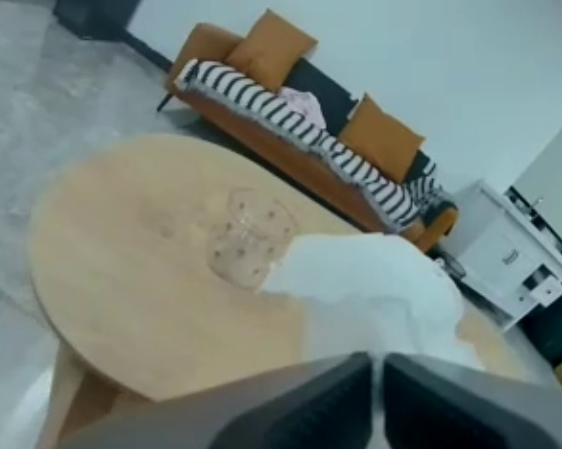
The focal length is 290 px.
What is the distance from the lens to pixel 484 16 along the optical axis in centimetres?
136.1

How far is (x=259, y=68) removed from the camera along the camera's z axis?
161.1 centimetres

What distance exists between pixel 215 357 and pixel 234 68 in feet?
5.560

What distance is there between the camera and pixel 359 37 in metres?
1.665

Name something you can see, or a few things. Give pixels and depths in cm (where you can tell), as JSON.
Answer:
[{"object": "orange sofa", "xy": [282, 148], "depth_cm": 142.9}, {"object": "packet", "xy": [367, 284]}]

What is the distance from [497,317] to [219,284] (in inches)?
104.73

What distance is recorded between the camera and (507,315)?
6.421ft

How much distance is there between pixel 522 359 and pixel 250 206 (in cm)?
256.3

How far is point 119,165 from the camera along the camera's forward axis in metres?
0.400

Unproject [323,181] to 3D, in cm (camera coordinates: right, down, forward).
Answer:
(20.6, -21.8, 145.1)

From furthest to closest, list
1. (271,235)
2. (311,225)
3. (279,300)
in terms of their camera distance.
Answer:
1. (311,225)
2. (279,300)
3. (271,235)

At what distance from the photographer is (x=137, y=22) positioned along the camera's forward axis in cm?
195.7

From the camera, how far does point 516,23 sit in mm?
1304

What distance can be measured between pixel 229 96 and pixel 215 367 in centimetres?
136.4

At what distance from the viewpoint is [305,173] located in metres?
1.455

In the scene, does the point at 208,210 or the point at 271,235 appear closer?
the point at 271,235

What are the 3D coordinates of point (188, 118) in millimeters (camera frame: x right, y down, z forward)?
(-582, -635, 1776)

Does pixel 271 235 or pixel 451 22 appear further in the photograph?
pixel 451 22
